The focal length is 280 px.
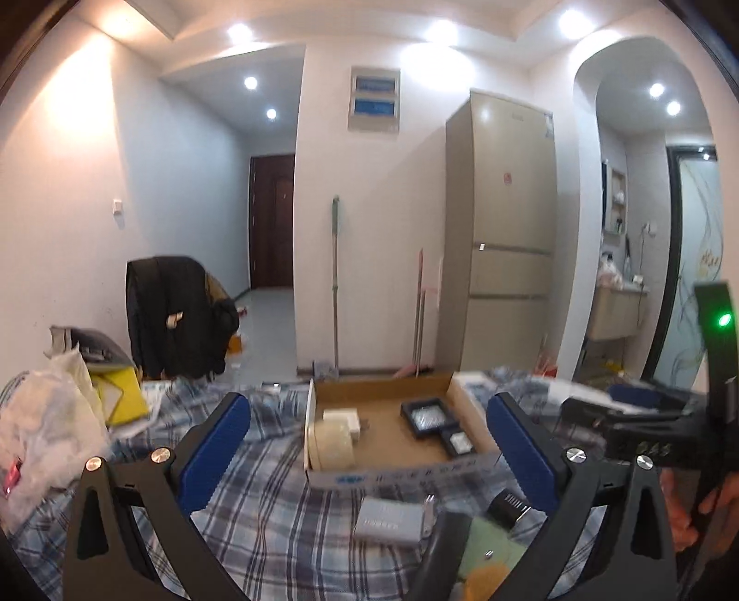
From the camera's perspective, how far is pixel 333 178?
1.587 metres

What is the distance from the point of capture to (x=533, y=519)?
216mm

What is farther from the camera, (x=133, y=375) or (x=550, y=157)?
(x=550, y=157)

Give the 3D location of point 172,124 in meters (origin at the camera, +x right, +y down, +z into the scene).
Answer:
(-1.747, -1.662, 1.629)

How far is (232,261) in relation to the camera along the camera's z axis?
359.1 cm

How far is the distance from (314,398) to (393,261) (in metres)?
1.415

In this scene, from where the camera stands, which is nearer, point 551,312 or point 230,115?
point 551,312

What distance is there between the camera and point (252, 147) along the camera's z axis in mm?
3680

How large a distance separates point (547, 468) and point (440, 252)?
178.3 cm

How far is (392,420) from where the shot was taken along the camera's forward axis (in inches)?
16.08

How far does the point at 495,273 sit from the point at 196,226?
2.809 meters

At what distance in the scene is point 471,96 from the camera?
1.038m

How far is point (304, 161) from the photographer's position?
5.060ft

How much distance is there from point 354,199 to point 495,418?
1.702 m

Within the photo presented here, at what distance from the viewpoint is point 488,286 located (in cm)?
133.2

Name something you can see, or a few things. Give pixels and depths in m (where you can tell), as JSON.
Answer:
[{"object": "black tray", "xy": [430, 416], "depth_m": 0.401}, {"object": "white adapter", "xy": [351, 420]}, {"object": "small black case", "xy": [457, 441], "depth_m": 0.341}, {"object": "tape roll", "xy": [330, 446], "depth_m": 0.275}, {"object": "small black box", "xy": [508, 506], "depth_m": 0.216}, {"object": "shallow cardboard box", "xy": [384, 418], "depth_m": 0.412}]

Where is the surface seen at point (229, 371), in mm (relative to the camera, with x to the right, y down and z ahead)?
(-1048, 446, 1908)

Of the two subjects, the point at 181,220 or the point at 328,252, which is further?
the point at 181,220
